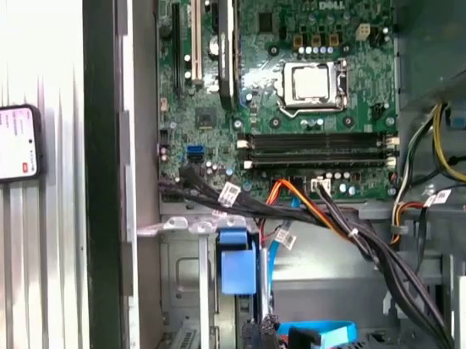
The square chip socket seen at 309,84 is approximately 48 millimeters in width.
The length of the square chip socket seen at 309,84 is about 73 millimeters.
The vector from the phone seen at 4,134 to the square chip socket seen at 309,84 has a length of 323 millimeters.
